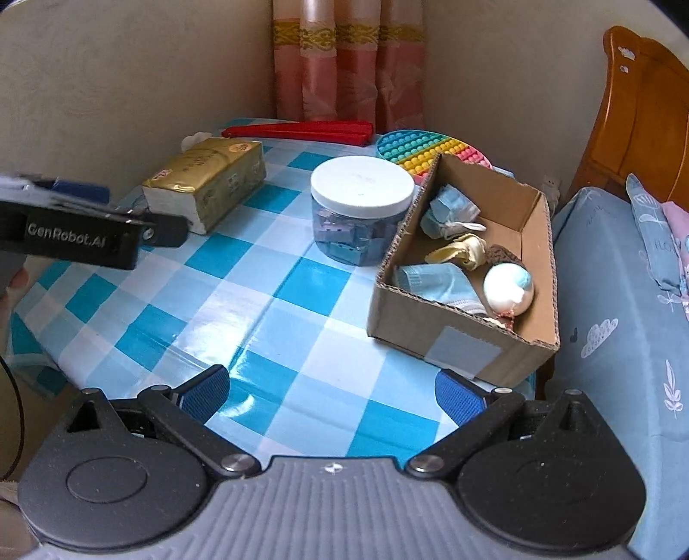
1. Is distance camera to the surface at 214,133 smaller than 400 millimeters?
No.
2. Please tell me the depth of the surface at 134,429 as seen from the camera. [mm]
75 millimeters.
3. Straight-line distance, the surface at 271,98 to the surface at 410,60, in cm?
48.3 centimeters.
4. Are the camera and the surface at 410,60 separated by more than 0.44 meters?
Yes.
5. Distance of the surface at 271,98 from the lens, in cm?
68.2 centimeters.
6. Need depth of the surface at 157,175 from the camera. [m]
0.326 meters.
